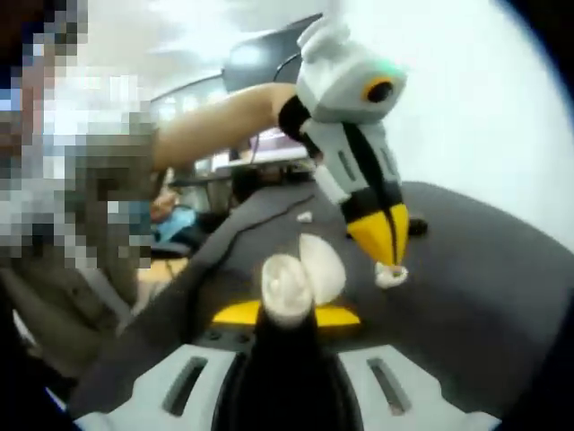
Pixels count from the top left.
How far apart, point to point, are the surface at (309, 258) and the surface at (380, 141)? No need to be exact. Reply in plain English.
Around 118 millimetres, point to point.
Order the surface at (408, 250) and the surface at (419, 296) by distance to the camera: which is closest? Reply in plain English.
The surface at (419, 296) is nearer.
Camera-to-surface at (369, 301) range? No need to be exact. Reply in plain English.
It's about 126 millimetres away.
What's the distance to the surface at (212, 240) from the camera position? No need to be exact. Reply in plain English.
It's roughly 269 millimetres from the lens.
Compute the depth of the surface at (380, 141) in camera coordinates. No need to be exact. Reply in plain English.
Maybe 143 millimetres.
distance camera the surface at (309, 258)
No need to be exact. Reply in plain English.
It's roughly 115 millimetres from the lens.
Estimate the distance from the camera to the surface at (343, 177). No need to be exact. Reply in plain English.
It's roughly 126 millimetres from the lens.
